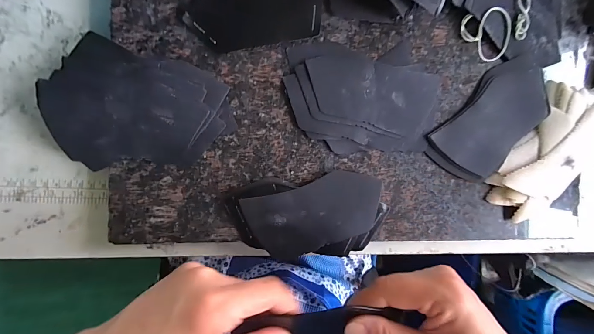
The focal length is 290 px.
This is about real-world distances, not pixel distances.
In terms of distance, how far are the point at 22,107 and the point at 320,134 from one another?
0.280 metres

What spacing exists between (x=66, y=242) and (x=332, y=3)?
348 mm

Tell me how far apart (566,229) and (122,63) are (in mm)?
501

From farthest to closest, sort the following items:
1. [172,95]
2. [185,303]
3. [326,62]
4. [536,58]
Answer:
1. [536,58]
2. [326,62]
3. [172,95]
4. [185,303]

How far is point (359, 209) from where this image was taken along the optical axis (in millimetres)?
291

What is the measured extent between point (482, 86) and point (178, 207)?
0.335 m

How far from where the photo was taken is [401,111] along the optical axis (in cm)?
29.6

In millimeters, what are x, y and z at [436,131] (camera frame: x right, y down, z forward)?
(146, -37, 306)

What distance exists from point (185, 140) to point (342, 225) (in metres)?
0.167

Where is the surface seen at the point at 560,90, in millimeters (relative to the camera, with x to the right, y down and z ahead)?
(287, -83, 319)

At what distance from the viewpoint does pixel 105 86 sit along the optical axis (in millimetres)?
252

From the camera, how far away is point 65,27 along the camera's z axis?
0.275 meters

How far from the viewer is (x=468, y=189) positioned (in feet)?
1.044

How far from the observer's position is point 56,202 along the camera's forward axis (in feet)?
0.915

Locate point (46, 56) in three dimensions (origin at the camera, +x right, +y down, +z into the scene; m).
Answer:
(-0.234, -0.103, 0.273)

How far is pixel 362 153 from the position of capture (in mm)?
301

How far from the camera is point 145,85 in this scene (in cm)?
25.5

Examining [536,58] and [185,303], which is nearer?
[185,303]

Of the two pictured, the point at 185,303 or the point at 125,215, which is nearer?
the point at 185,303

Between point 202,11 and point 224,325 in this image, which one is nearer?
point 224,325

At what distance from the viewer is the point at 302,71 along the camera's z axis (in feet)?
0.928

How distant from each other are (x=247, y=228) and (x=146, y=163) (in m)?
0.110

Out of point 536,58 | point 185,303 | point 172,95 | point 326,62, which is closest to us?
point 185,303
